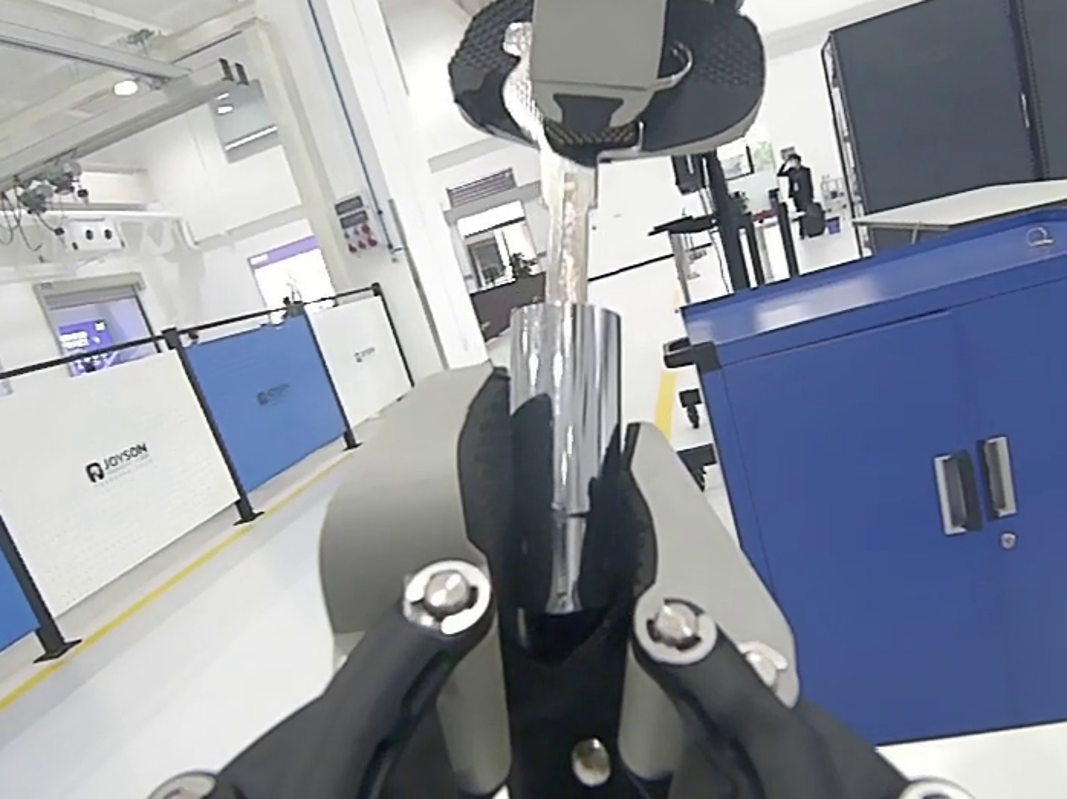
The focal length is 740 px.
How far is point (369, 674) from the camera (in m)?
0.082
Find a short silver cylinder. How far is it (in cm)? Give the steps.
Position in the image: (566, 353)
Endpoints: (565, 304), (565, 613)
Size in pixels = 613 - 304 = 309 px
True size ≈ 4.9 cm
Depth = focal length * true size / size in pixels = 740 * 4.9 / 309 = 11.7 cm
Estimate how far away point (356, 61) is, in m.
5.299
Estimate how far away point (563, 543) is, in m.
0.114
